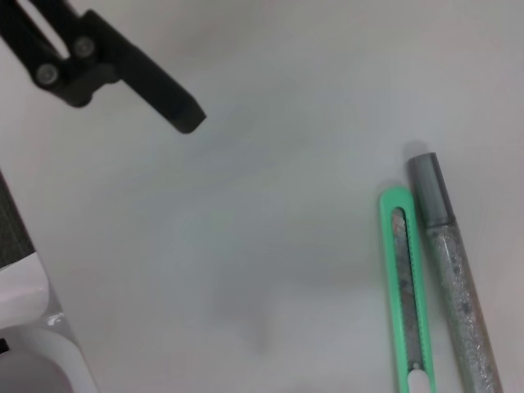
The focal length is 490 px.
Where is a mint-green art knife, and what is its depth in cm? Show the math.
Position in the image: (397, 206)
Opposite edges: (389, 292), (424, 288)
Size in pixels = √((424 - 389)² + (292 - 288)²) = 35 px
True size ≈ 1.5 cm
Distance = focal length · true size / size in pixels = 490 · 1.5 / 35 = 21.0 cm
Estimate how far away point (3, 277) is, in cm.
69.6
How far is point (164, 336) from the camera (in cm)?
23.5
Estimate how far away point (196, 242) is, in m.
0.24
